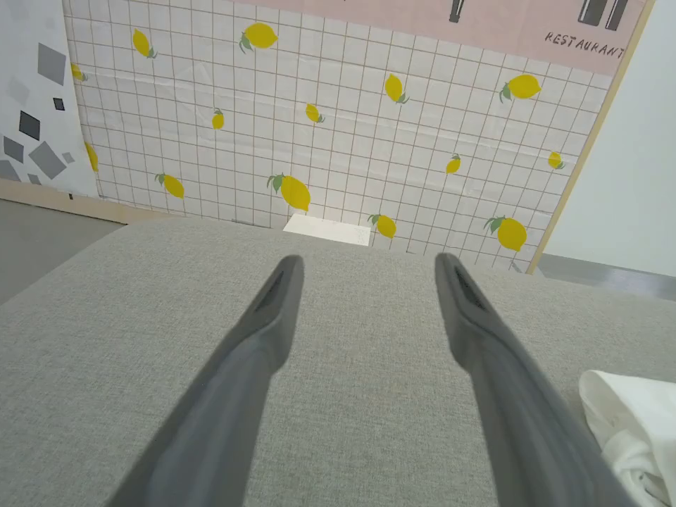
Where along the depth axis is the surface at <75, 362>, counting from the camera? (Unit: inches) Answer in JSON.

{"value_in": 9.6}

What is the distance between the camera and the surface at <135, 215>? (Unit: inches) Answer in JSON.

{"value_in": 40.5}

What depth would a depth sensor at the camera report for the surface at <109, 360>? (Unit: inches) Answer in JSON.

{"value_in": 9.7}

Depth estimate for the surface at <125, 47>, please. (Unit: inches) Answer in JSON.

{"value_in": 31.4}

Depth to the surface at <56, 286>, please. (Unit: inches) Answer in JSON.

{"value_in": 12.5}

